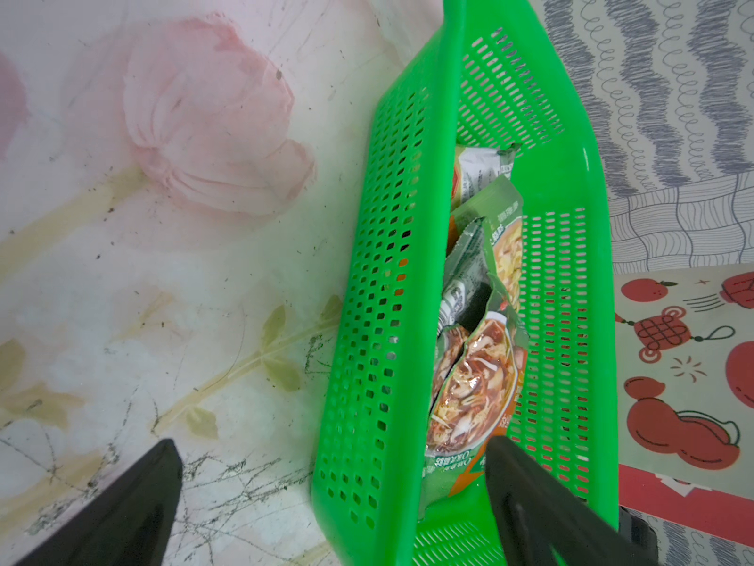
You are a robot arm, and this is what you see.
### How far must I translate sideways so my jaws align with the green basket @ [485, 89]?
Right by 125 mm.

### Left of the end effector or right of it, where's the green packet @ [472, 407]?
Right.

### How far should I advance the hand so its fingertips are level with the green basket @ [485, 89]?
234 mm.

